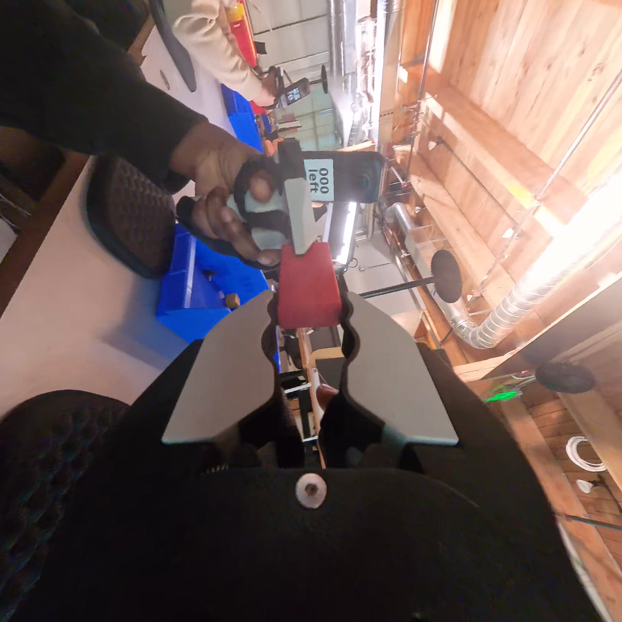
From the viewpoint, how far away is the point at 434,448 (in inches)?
2.41

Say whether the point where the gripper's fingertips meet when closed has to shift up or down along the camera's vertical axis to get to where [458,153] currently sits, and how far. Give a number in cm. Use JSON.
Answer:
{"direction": "up", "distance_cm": 235.9}

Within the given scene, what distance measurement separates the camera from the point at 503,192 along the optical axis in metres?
3.23

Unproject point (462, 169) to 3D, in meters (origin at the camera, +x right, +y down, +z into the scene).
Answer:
(2.263, -2.113, 3.908)

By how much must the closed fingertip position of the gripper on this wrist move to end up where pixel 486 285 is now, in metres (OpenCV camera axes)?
(2.305, -0.322, 3.284)

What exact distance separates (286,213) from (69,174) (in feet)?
0.89

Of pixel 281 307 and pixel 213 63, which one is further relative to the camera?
pixel 213 63

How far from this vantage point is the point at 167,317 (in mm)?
343

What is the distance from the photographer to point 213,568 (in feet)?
0.13

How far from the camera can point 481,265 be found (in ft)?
11.71

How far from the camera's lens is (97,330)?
0.26 meters

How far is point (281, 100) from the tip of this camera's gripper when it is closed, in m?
1.02

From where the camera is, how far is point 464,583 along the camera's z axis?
0.04 m

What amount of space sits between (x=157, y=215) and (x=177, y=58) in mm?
617

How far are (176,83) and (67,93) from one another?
2.041ft

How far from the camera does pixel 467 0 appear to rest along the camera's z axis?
311.1cm

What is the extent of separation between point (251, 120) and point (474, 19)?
379.4 centimetres

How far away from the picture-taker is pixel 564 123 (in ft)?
7.72

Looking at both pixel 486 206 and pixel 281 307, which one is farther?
pixel 486 206

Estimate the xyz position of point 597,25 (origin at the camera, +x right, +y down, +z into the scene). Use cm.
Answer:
(215.1, -214.1, 195.7)

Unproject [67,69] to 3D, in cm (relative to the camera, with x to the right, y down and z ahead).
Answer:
(-18.4, -18.3, 19.8)

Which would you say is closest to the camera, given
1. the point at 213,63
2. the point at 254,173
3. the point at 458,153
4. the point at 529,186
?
the point at 254,173

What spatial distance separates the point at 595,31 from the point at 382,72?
270.1 cm

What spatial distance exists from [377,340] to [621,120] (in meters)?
3.28

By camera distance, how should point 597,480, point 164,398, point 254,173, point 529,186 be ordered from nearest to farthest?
1. point 164,398
2. point 254,173
3. point 529,186
4. point 597,480

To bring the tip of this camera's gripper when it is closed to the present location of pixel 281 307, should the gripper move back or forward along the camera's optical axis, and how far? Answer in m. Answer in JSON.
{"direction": "back", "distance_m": 0.026}

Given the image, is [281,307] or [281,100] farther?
[281,100]
